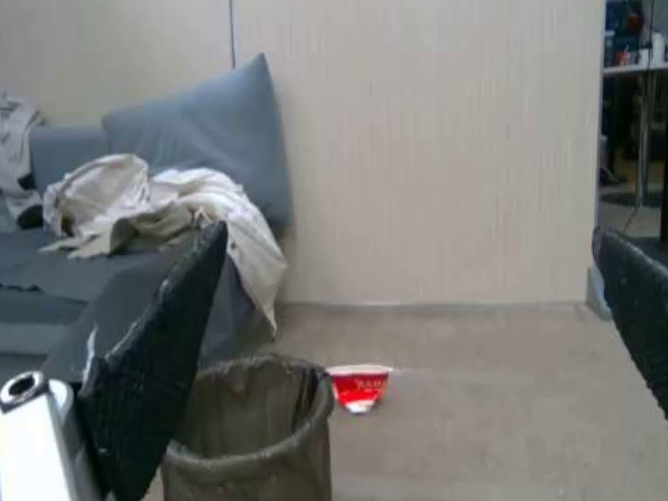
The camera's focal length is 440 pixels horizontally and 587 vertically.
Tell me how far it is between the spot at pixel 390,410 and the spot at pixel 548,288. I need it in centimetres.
~79.8 cm
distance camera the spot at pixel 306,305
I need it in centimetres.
The camera is 172.2 cm from the spot at pixel 306,305.
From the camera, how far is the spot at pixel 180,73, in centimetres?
Estimated at 167.8 cm.
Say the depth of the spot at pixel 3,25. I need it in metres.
The spot at pixel 3,25 sits about 1.798 m away.
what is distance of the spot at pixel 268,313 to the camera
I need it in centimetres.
143.2 cm from the camera.
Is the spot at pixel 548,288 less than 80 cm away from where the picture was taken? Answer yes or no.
No
